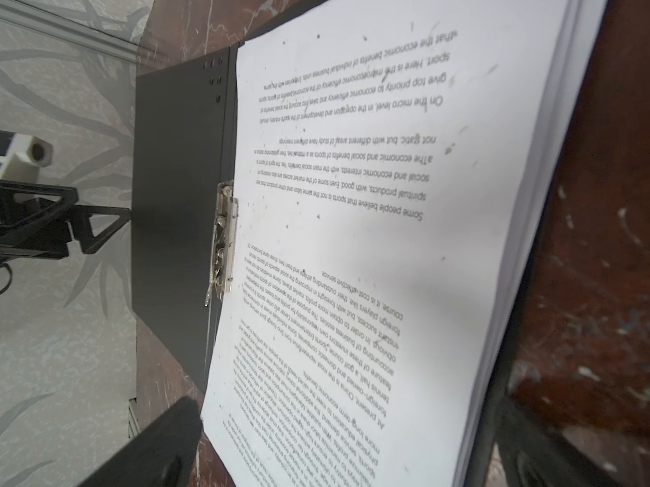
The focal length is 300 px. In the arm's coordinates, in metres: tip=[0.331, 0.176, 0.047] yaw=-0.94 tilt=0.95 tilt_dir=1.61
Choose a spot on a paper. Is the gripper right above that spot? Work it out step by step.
Paper: at (392, 89)
Going straight down, the gripper lands at: (405, 379)
Offset right in the image ≈ -0.007 m
Offset up in the image ≈ 0.108 m
Image right, in the arm's axes = (cos(yaw), sin(yaw)) = (cos(-0.94), sin(-0.94)) = (0.590, -0.808)
Image up, in the arm's axes = (-sin(yaw), cos(yaw)) = (0.808, 0.590)
Move = offset right · image right + offset up · image up = -0.007 · (0.590, -0.808) + 0.108 · (0.808, 0.590) = (0.083, 0.069) m
New position = tip + move = (0.331, 0.176) + (0.083, 0.069) = (0.414, 0.245) m
Length of the move = √(0.083² + 0.069²) = 0.108 m
Lined up (within 0.02 m)? 0.108 ≥ 0.02, so no
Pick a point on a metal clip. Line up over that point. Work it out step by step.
Metal clip: at (226, 202)
Going straight down, the gripper lands at: (405, 379)
Offset right in the image ≈ -0.181 m
Offset up in the image ≈ 0.081 m
Image right, in the arm's axes = (cos(yaw), sin(yaw)) = (cos(-0.94), sin(-0.94)) = (0.590, -0.808)
Image up, in the arm's axes = (-sin(yaw), cos(yaw)) = (0.808, 0.590)
Move = offset right · image right + offset up · image up = -0.181 · (0.590, -0.808) + 0.081 · (0.808, 0.590) = (-0.041, 0.194) m
New position = tip + move = (0.331, 0.176) + (-0.041, 0.194) = (0.290, 0.370) m
Length of the move = √((-0.041)² + 0.194²) = 0.198 m
Lined up already (within 0.02 m)? 0.198 ≥ 0.02, so no
